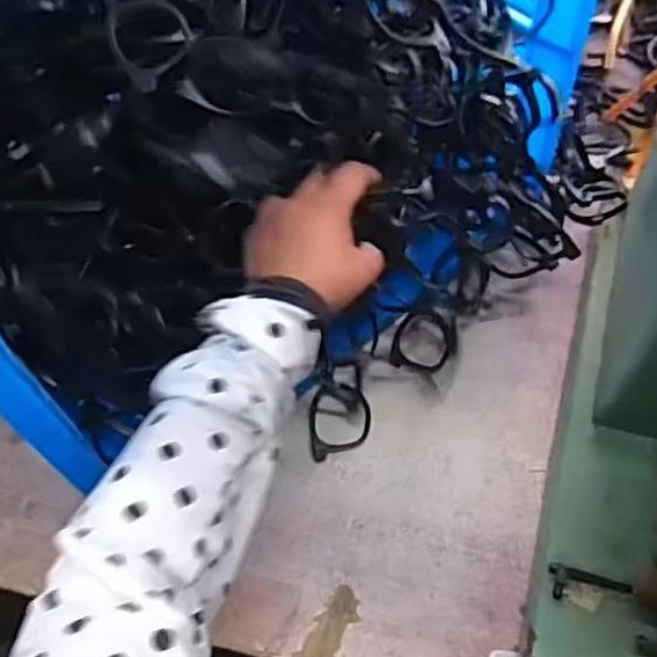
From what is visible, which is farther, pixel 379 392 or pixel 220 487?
pixel 379 392

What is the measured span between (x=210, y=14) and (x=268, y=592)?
0.396 m

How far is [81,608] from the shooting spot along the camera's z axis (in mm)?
303

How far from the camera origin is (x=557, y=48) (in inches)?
21.52

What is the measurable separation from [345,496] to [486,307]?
198 mm

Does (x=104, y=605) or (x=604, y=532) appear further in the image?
(x=604, y=532)

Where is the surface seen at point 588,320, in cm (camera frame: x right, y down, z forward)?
(20.9, -0.5, 58.4)

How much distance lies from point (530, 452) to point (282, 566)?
0.696ft

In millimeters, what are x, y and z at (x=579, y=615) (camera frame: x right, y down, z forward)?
(161, 183, 444)

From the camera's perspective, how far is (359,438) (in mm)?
565

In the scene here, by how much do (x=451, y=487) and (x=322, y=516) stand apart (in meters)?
0.101

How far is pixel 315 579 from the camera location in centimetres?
50.3

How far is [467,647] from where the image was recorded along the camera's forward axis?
477 millimetres

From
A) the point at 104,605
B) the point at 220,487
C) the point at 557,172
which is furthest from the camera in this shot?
the point at 557,172

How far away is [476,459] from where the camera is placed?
557 millimetres

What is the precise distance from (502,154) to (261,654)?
1.366 feet

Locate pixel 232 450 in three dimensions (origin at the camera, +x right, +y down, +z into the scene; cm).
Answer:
(-5.2, 6.6, 38.3)

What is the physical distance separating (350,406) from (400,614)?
0.538 feet

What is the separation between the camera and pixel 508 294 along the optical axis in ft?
2.067

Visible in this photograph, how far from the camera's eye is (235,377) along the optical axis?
40.1 centimetres

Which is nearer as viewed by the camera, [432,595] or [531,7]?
[432,595]

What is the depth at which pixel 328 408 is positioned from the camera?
1.878 ft

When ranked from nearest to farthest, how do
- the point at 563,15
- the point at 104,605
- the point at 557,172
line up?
the point at 104,605
the point at 563,15
the point at 557,172
